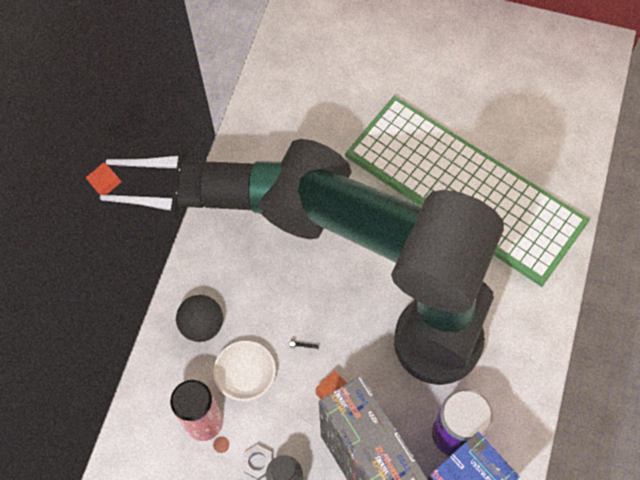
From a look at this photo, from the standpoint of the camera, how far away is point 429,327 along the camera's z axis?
118.6 cm

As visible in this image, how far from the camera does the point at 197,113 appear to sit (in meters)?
2.177

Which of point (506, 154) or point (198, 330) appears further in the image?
point (506, 154)

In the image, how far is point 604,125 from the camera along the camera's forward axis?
1476 millimetres

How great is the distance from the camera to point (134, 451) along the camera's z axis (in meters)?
1.286

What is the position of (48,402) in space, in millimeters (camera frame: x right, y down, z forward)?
(-500, 299, 1735)

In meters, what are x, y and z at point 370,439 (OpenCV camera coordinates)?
(0.058, 0.229, 1.080)

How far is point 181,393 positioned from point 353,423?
0.762 feet

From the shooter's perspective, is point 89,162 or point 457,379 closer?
point 457,379

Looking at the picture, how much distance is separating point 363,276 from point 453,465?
1.238 feet

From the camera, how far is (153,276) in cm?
217.7

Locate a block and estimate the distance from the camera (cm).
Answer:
(103, 179), 133.9 cm

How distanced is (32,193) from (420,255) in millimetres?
701

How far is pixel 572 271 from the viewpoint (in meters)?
1.380

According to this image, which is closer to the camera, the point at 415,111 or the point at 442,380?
the point at 442,380

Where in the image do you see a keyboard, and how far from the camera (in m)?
(461, 166), 1.432 m

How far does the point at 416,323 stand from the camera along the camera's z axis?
1.198m

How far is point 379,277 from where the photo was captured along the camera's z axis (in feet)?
4.530

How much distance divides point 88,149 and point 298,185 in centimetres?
51.6
